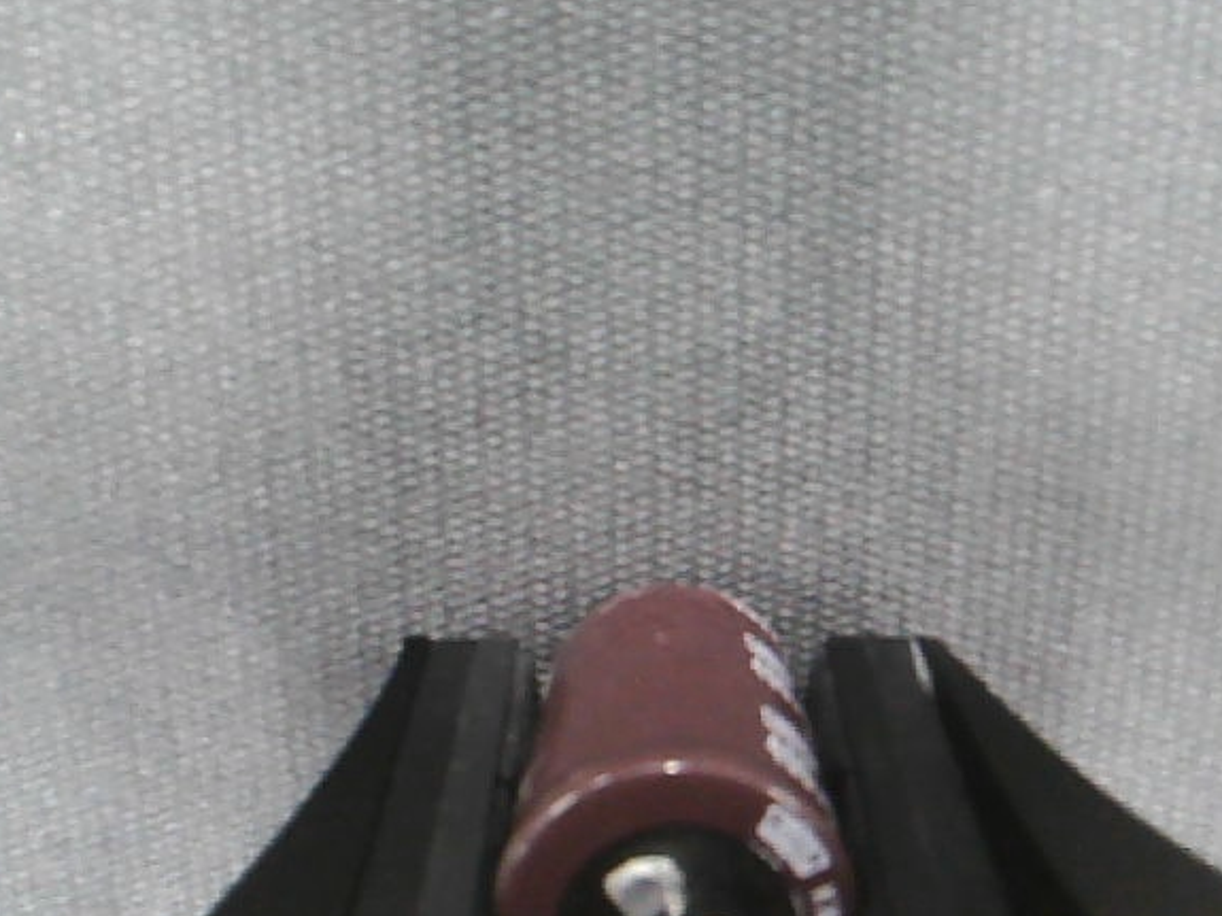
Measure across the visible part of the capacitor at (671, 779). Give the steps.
Actual size ≈ 2.5 cm
Endpoints: (523, 779), (817, 779)
Size in pixels = 817 - 523 = 294 px
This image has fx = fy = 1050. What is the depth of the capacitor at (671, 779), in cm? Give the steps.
Distance from the camera = focal length × actual size / size in pixels = 1050 × 2.5 / 294 = 8.9 cm
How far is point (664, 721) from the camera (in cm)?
8.9
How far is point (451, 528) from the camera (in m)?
0.126
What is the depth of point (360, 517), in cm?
12.5
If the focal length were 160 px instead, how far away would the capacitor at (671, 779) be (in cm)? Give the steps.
Distance from the camera = focal length × actual size / size in pixels = 160 × 2.5 / 294 = 1.4 cm
